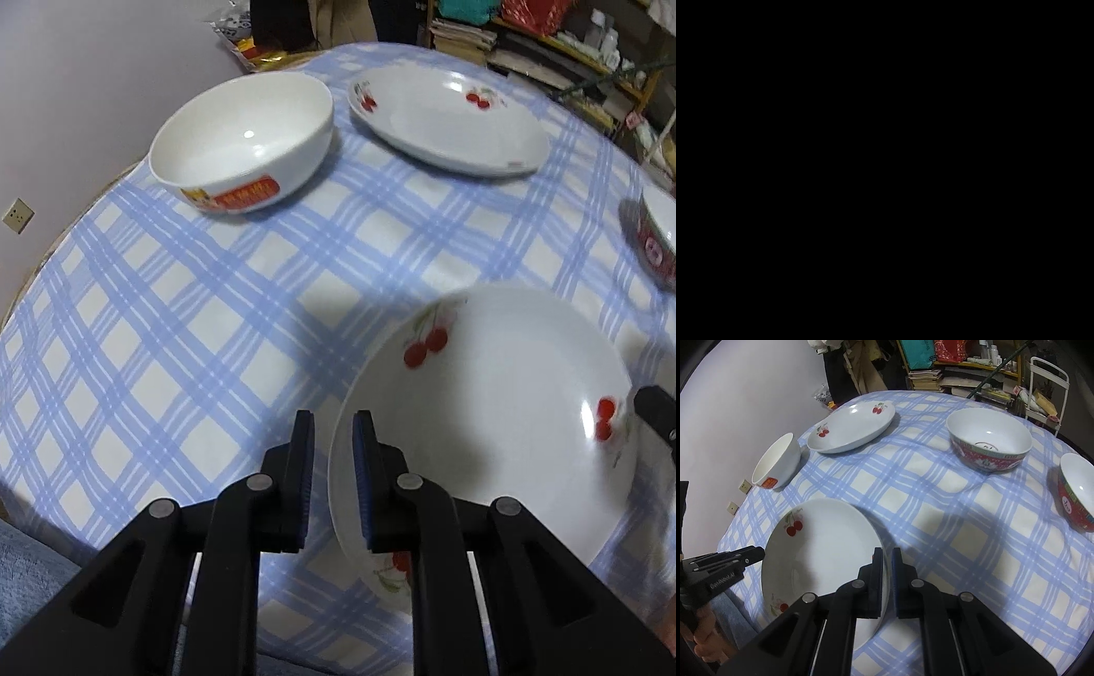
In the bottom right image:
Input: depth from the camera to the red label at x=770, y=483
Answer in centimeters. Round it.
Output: around 25 centimeters
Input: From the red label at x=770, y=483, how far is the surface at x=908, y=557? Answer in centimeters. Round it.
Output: around 28 centimeters
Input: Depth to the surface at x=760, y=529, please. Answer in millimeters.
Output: around 250 millimeters
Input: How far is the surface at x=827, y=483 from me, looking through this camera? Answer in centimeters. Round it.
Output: around 23 centimeters
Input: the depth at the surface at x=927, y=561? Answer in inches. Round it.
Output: around 6 inches
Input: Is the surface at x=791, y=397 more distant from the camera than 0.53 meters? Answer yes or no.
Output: yes
